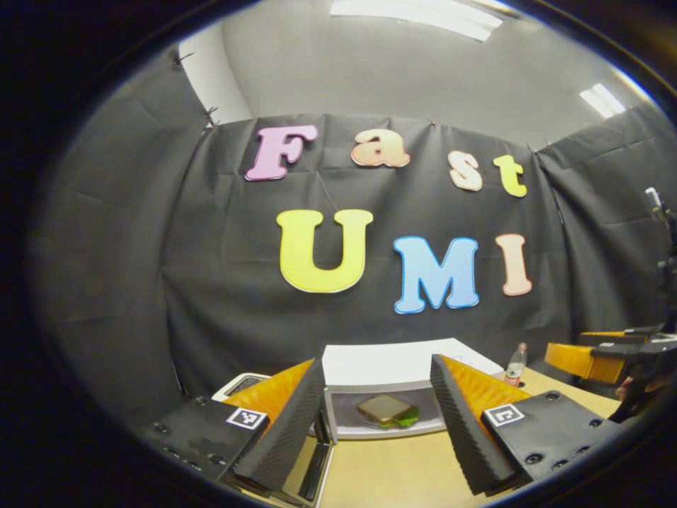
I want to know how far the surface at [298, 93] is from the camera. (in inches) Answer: 69.3in from the camera.
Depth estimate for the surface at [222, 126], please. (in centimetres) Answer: 92.1cm or so.
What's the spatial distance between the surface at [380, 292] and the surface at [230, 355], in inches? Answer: 24.6in or so.
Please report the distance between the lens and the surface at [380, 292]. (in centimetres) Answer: About 77.9cm from the camera.
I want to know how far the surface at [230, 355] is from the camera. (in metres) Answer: 0.688m.
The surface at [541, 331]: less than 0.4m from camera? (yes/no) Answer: no
